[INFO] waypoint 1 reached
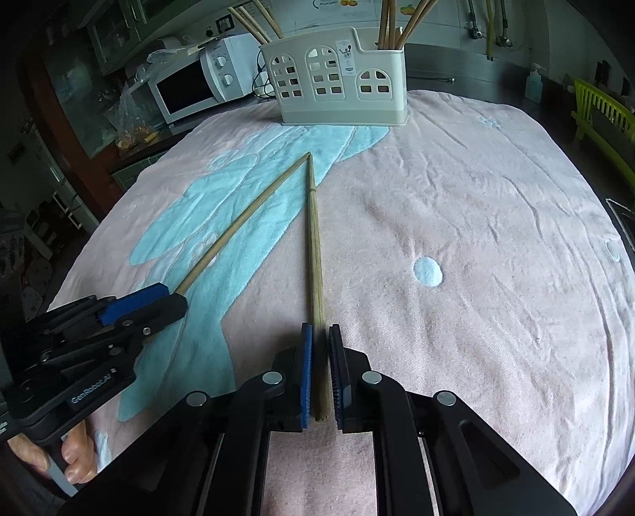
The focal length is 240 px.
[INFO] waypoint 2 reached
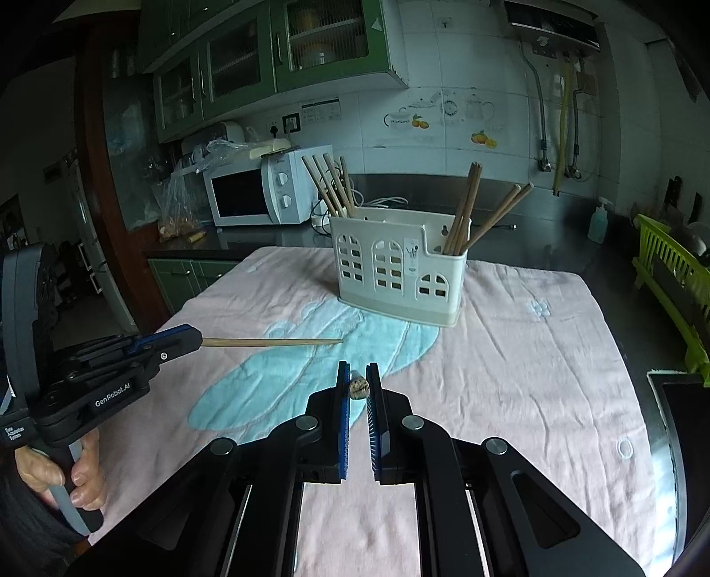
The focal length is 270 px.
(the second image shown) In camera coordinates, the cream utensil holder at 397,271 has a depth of 35.9 cm.
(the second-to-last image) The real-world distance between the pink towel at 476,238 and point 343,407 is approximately 14.5 cm.
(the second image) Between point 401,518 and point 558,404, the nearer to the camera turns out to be point 401,518.
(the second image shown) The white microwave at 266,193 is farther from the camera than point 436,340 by 44.9 cm.
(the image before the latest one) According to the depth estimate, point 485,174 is 18.3 cm from the camera.
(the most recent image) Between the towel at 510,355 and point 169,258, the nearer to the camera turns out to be the towel at 510,355.
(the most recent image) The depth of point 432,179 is 94.4 cm.
